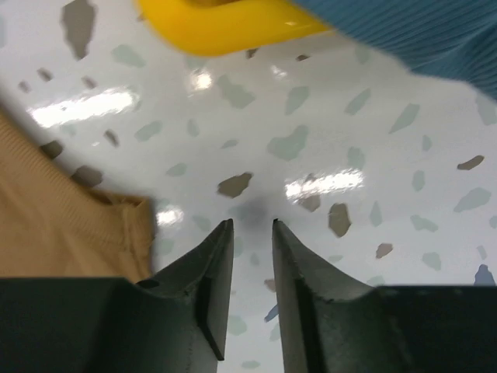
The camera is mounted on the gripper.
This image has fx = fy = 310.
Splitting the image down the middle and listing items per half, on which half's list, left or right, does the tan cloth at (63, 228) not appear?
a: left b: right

b

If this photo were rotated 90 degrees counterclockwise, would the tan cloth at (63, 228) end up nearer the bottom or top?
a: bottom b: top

a

